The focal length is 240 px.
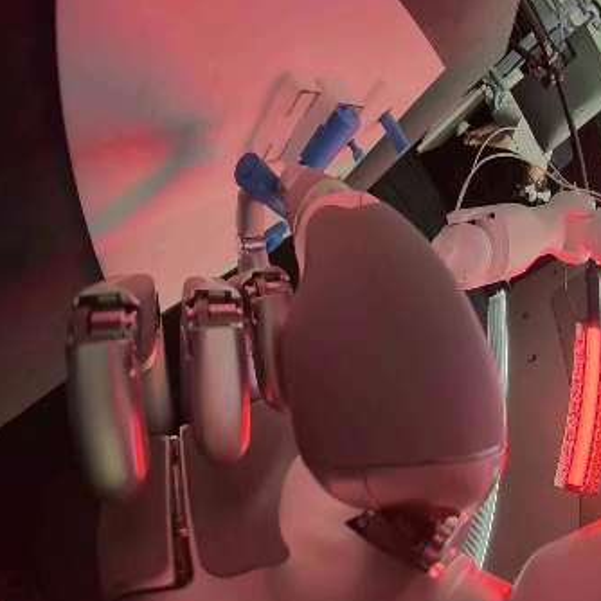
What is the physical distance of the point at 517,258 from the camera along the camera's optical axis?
306mm

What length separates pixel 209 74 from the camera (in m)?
0.08

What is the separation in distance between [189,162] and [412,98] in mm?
281

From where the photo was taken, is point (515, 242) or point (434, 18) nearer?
point (434, 18)

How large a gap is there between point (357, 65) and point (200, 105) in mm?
112

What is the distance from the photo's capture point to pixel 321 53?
104 millimetres

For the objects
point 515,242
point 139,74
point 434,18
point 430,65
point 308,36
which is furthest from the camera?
point 515,242

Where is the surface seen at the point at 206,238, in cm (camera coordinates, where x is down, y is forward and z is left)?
(-4.6, 22.2, 9.2)

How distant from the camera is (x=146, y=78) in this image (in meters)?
0.06

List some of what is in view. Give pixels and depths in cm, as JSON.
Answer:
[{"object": "block", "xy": [330, 137], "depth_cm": 14.6}]

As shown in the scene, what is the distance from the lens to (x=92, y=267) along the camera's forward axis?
0.13 m

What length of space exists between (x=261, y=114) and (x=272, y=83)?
0.02m

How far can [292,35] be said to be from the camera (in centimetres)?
8.4

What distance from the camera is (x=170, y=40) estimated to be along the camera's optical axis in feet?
0.18

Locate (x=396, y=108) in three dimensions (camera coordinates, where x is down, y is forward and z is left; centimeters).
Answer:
(-18.2, 24.0, -11.8)

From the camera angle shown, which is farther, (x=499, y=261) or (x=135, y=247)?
(x=499, y=261)

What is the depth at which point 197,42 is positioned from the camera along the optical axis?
63 mm

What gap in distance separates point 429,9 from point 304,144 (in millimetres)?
137
